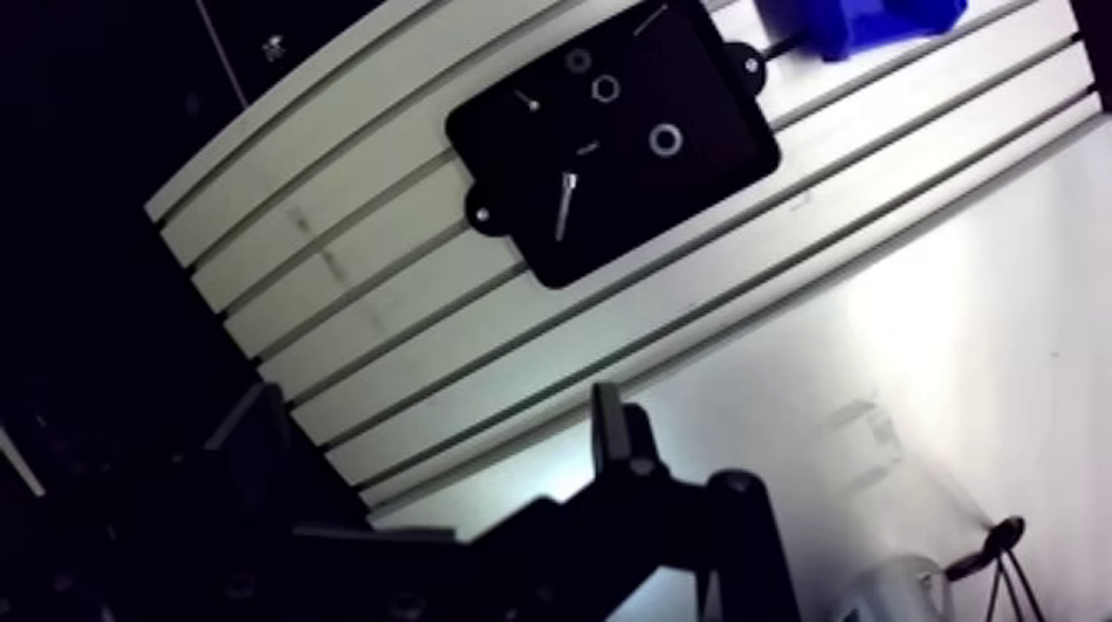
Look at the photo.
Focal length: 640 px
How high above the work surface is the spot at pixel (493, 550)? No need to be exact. 0.38 m.
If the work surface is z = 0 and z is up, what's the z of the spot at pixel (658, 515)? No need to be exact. 0.36 m.
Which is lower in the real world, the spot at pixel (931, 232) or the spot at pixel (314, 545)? The spot at pixel (931, 232).
